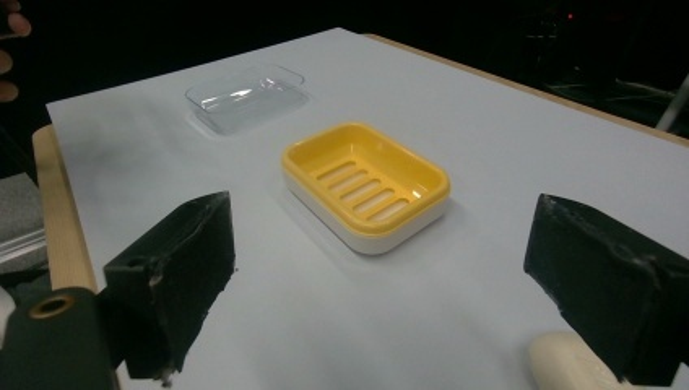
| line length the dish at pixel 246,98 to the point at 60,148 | 21.8cm |
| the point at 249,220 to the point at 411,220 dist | 13.6cm |
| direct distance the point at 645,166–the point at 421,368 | 30.1cm |
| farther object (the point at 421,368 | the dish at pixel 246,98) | the dish at pixel 246,98 |
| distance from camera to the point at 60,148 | 39.6cm |
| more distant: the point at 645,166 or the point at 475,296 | the point at 645,166 |
